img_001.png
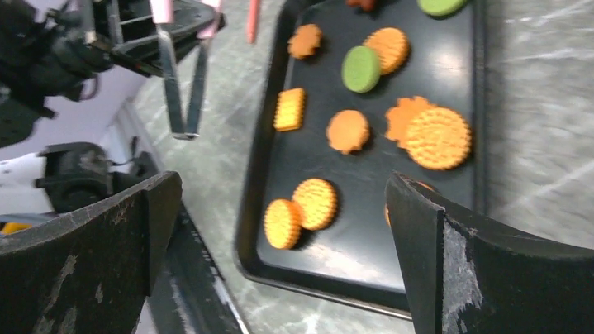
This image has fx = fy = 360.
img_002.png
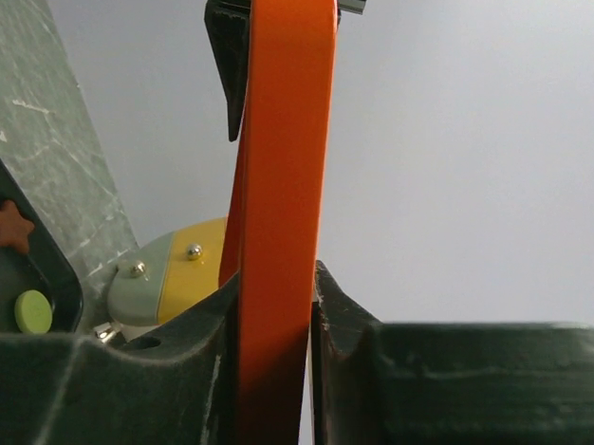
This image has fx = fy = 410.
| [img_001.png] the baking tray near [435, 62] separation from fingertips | 22.8 cm |
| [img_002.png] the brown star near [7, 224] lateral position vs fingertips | left: 26.3 cm |
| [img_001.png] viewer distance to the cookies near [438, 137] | 27.2 cm |
